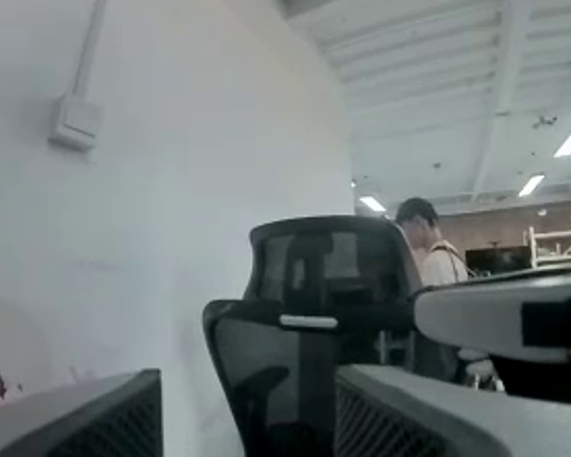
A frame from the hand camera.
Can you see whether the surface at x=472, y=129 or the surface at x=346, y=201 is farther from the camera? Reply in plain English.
Probably the surface at x=472, y=129.

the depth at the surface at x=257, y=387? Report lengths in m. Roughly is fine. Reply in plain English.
I'd estimate 0.6 meters.

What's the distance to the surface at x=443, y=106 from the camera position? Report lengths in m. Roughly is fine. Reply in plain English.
Roughly 2.6 meters.

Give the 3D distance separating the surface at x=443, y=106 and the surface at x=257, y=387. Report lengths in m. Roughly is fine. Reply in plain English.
About 2.9 meters.

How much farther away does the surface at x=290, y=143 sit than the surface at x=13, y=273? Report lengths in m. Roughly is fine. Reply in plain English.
0.9 meters farther.

